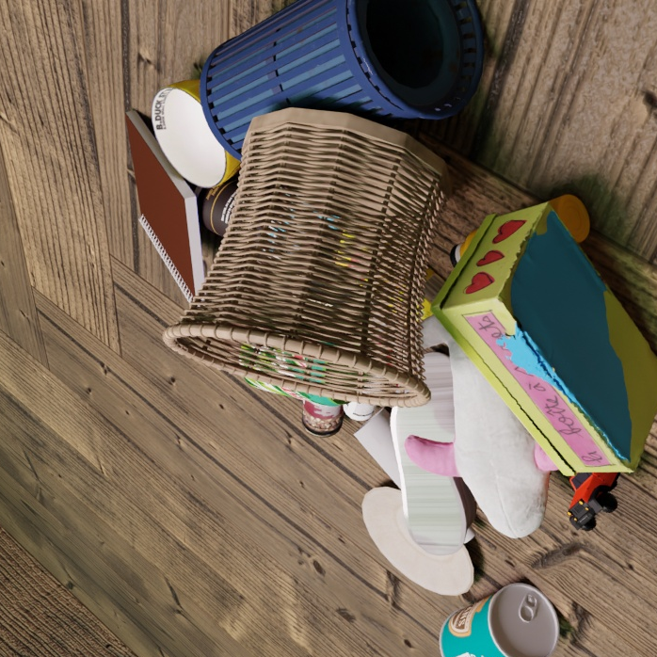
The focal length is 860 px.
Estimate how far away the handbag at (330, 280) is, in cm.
100.5
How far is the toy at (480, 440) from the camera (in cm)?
88.3
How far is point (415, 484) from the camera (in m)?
1.064
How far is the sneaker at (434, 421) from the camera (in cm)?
100.2
